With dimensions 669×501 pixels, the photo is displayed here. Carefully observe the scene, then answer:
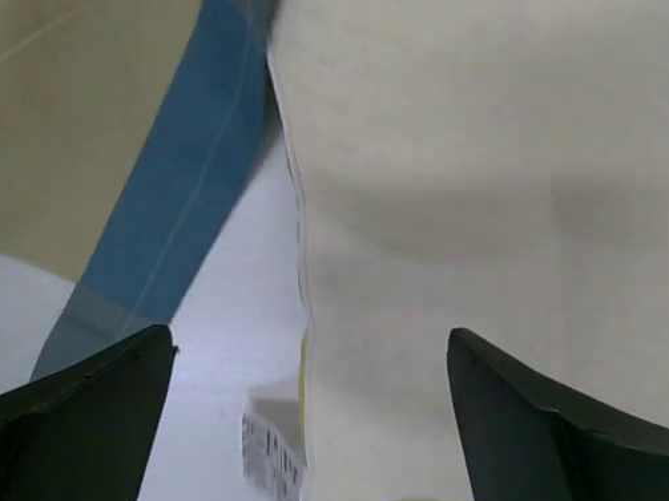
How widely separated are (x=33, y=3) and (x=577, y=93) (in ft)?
0.879

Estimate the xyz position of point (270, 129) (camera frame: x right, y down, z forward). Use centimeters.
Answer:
(-3.3, -6.2, 27.1)

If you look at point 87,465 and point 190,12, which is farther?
point 190,12

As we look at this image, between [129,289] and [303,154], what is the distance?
0.126 meters

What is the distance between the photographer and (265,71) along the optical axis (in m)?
0.260

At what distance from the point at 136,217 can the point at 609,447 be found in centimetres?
26.0

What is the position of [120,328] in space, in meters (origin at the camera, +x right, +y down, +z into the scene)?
(-0.123, 0.045, 0.295)

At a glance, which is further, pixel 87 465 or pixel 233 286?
pixel 233 286

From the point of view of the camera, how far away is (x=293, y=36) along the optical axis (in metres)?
0.245

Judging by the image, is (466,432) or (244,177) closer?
(466,432)

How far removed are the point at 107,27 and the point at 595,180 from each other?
0.844ft

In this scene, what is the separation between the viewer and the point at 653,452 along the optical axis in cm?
6.1

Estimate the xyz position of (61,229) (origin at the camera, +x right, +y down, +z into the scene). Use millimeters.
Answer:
(-147, -11, 279)

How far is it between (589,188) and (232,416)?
9.42 inches

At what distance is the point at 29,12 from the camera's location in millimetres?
248

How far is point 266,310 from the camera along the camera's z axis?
29.4 centimetres

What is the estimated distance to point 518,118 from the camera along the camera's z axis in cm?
26.6

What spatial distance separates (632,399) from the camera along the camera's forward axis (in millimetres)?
295

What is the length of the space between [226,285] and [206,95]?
0.101 m

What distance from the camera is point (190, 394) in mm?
305

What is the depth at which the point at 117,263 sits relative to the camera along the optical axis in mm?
286
